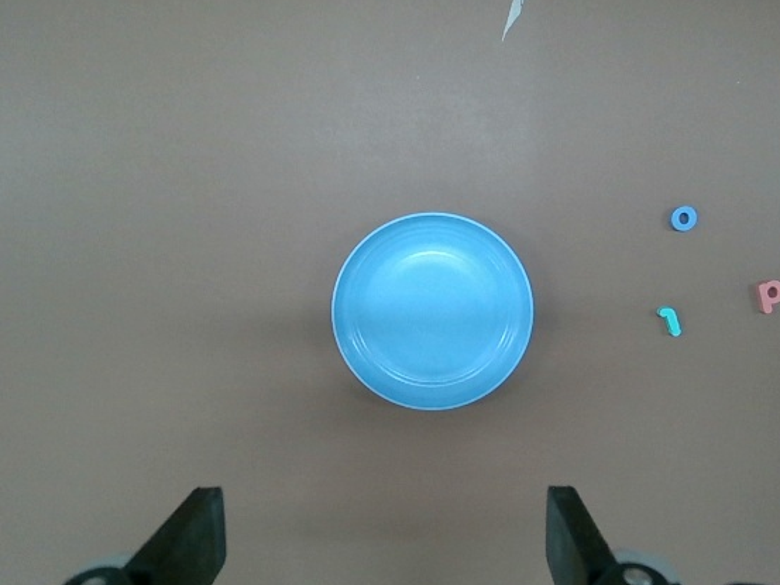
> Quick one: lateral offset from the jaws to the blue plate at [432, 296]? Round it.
Right by 2 centimeters.
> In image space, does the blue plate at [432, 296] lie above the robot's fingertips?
Yes.
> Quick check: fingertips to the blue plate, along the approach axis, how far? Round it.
Roughly 39 centimeters.
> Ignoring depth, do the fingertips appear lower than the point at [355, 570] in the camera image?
No.
